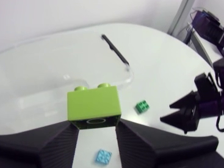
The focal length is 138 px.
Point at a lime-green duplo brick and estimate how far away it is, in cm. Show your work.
Position in the image: (93, 104)
Opposite edges: (67, 109), (119, 103)
Span in pixels = sqrt((119 - 67)**2 + (109 - 103)**2) = 52 px
Actual span ~ 3.5 cm
Distance from the camera = focal length * actual span / span in pixels = 138 * 3.5 / 52 = 9.3 cm
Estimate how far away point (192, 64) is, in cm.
63.2
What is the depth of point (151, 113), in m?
0.412
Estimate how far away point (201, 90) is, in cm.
22.8
